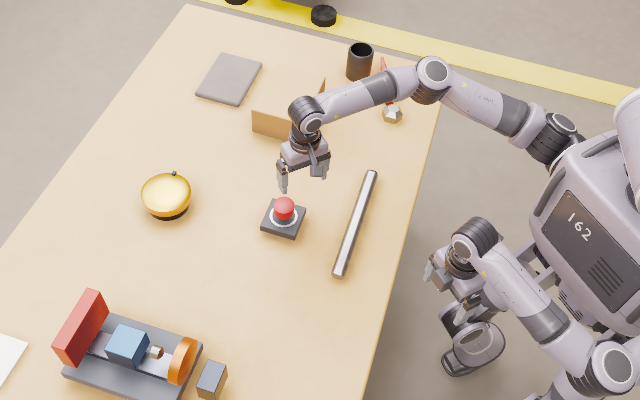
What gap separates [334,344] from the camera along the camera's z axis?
131.4 centimetres

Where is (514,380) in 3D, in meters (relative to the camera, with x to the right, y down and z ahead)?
(0.681, 0.632, 2.106)

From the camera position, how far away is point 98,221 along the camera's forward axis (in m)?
1.462

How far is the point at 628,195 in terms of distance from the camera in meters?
1.120

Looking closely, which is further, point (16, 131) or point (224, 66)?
point (16, 131)

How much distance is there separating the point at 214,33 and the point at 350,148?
624 mm

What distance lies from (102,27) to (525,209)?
225.6 cm

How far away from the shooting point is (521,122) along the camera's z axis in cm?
128.0

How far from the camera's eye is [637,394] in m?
2.106

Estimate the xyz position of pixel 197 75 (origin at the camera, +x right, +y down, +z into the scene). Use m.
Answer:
(-0.365, -0.371, 1.791)

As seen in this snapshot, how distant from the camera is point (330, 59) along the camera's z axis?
6.146ft

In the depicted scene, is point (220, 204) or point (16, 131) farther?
point (16, 131)

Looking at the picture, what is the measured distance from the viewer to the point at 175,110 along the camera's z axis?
5.576 feet

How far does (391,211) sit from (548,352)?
0.636 metres

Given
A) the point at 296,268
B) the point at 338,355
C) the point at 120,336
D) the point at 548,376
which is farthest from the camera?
the point at 548,376

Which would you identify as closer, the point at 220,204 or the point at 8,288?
the point at 8,288

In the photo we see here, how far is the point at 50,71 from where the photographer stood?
286.8 cm

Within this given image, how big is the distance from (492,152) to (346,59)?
3.739 feet

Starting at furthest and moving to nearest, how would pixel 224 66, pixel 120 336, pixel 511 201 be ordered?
pixel 511 201 → pixel 224 66 → pixel 120 336

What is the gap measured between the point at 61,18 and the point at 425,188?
2.061 meters

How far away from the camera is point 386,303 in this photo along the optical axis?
4.537 feet

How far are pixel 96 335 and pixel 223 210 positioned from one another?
1.417 feet

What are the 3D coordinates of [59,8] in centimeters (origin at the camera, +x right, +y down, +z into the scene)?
(-136.5, -100.3, 315.1)
